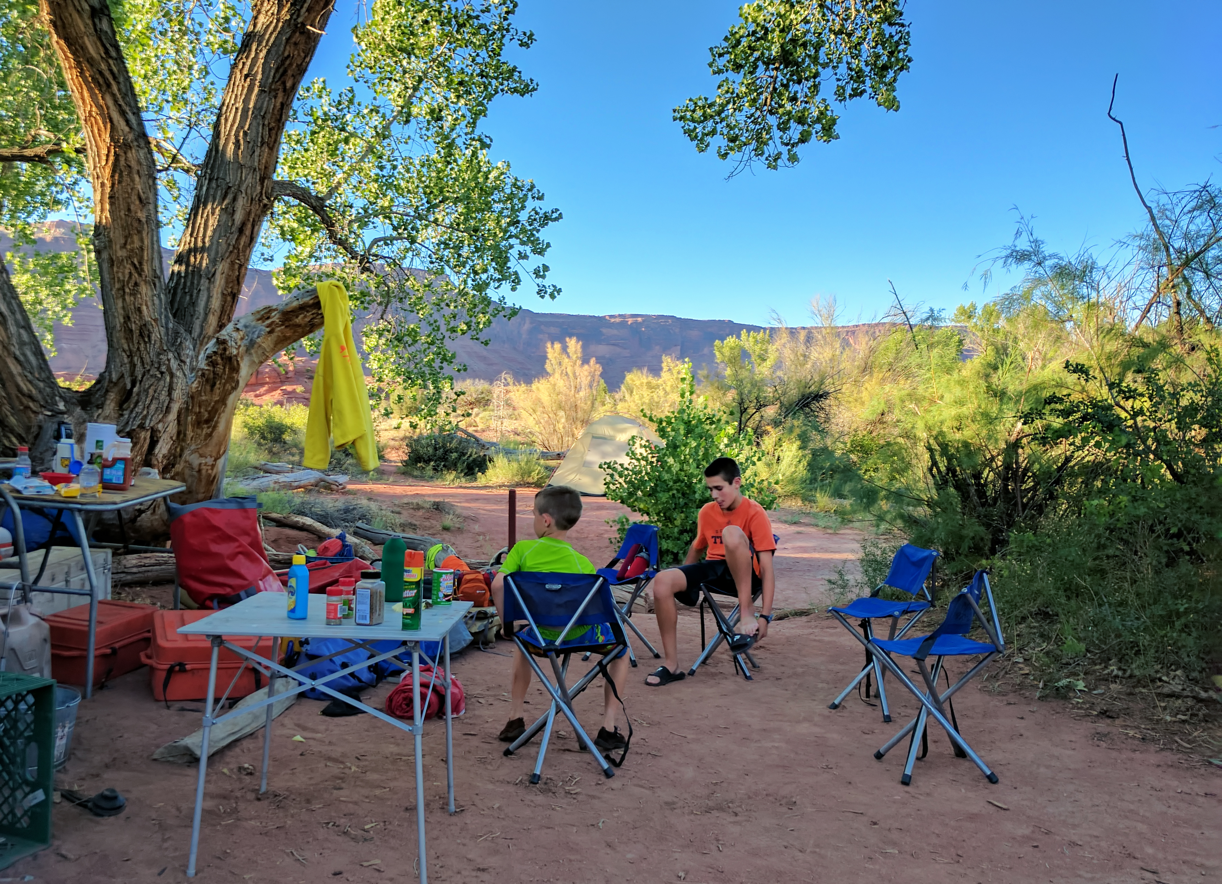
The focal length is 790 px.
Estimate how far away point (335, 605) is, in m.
2.512
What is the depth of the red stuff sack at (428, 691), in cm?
366.2
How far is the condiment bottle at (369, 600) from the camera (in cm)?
248.4
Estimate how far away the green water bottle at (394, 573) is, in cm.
269.9
